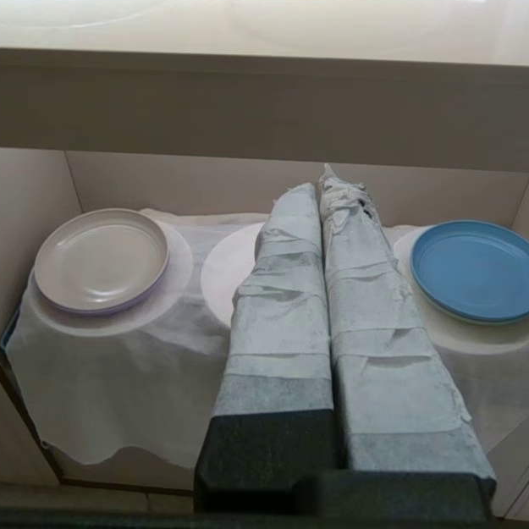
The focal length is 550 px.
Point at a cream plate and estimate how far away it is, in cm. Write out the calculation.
Pixel: (104, 255)
Opposite edges: (35, 261), (167, 261)
Span in the image = 167 - 35 = 132 px
Physical span ≈ 18.9 cm
Depth = focal length × physical span / span in the image = 550 × 18.9 / 132 = 78.8 cm
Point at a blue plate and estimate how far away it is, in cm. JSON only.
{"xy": [480, 267], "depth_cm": 80.1}
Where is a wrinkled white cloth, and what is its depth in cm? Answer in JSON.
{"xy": [495, 356], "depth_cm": 70.8}
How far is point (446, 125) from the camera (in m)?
0.442
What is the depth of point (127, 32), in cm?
44.0
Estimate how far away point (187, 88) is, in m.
0.433
